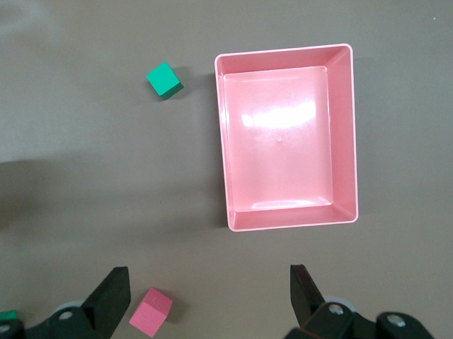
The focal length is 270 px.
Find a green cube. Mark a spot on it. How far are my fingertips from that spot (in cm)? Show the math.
Where the fingertips would meet: pixel (210, 270), depth ~ 16.4 cm
Green cube: pixel (163, 78), depth ~ 52.9 cm
Ahead = object depth - fingertip depth = 52.9 - 16.4 = 36.5 cm
Right of the fingertips ~ -11.5 cm
Down from the fingertips ~ -23.9 cm
Distance = sqrt(ahead**2 + right**2 + down**2) = sqrt(36.5**2 + (-11.5)**2 + (-23.9)**2) = 45.1 cm
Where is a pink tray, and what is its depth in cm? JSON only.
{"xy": [287, 99], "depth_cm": 57.1}
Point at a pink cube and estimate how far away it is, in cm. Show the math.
Position in the image: (148, 318)
Edge pixels: (139, 304), (163, 320)
Size in the image = sqrt((163 - 139)**2 + (320 - 304)**2) = 29 px
Physical size ~ 6.1 cm
Depth = focal length * physical size / size in the image = 270 * 6.1 / 29 = 56.8 cm
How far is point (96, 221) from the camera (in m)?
0.612
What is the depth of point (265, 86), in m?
0.569
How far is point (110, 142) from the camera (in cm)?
59.0
